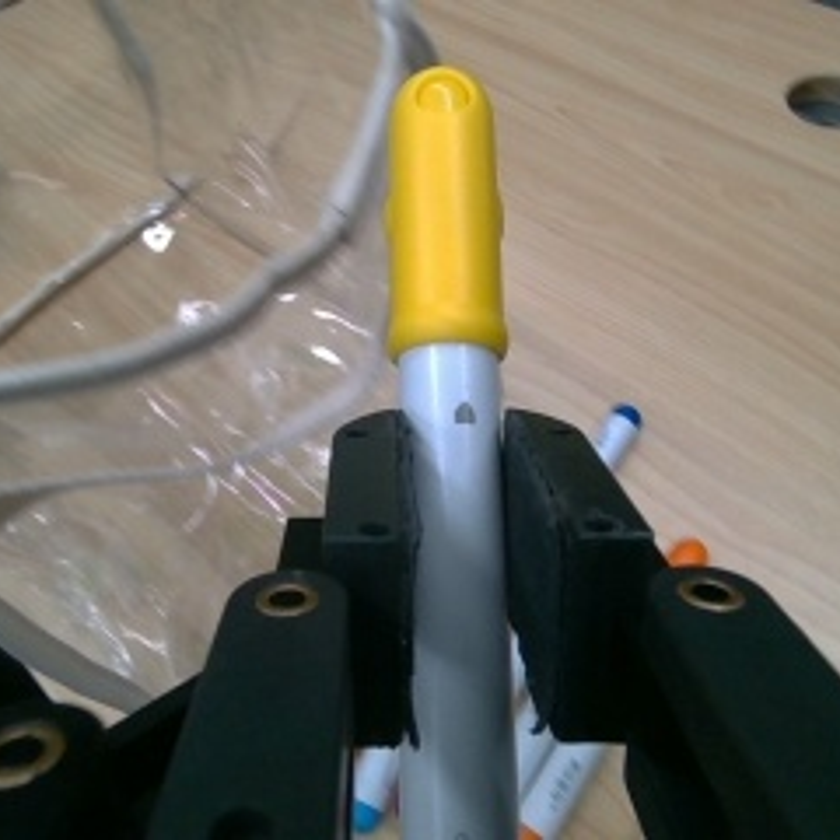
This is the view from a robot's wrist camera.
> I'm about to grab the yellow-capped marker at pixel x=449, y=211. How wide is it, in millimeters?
19 millimeters.
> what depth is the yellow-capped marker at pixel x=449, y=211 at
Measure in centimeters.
11.8 centimeters.
